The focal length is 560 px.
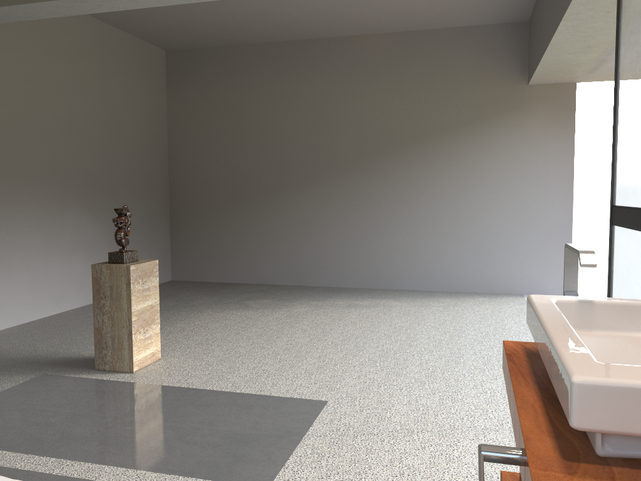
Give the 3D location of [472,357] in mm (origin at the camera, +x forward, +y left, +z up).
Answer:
(3876, -1064, -854)

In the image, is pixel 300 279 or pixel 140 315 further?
pixel 300 279

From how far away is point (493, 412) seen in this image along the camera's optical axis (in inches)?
114

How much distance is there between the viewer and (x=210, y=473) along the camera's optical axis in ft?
7.50

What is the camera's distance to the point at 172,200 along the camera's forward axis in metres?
7.32

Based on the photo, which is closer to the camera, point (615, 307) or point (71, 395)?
point (615, 307)

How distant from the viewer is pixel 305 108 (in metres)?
6.75

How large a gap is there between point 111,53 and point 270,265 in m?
3.05

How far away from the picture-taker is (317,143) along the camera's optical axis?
6746 millimetres

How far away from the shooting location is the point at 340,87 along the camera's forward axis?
662cm

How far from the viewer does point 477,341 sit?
4.30 m

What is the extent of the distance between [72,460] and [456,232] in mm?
4892

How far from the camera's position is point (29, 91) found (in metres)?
4.99

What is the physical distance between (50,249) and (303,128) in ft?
10.3

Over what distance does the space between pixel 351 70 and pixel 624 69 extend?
3.61 m

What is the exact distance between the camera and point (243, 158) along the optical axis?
7012mm

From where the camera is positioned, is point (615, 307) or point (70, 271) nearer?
point (615, 307)

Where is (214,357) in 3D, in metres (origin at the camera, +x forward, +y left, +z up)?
(3.91, 0.75, -0.86)

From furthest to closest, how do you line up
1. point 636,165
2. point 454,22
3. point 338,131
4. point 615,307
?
point 338,131
point 454,22
point 636,165
point 615,307

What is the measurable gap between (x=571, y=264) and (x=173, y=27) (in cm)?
562

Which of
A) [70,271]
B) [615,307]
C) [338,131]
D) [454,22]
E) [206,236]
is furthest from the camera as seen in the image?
[206,236]

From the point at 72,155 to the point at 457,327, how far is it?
4.06 m

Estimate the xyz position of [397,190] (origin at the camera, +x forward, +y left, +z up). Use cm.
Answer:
(653, -91, 52)
